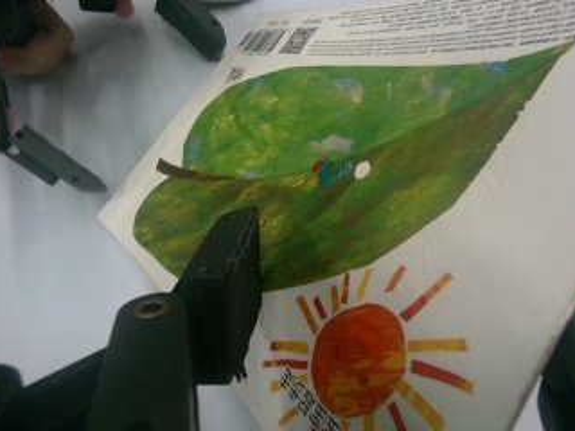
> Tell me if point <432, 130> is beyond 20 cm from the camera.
no
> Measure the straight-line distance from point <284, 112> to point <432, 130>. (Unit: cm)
In the real scene, point <284, 112> and point <432, 130> are separated by 7.6 cm, point to point.
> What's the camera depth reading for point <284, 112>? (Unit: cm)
From the viewpoint of this photo, point <284, 112> is 17.1 cm away.
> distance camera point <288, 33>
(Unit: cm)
The distance from the camera to point <288, 33> is 19.3 cm.
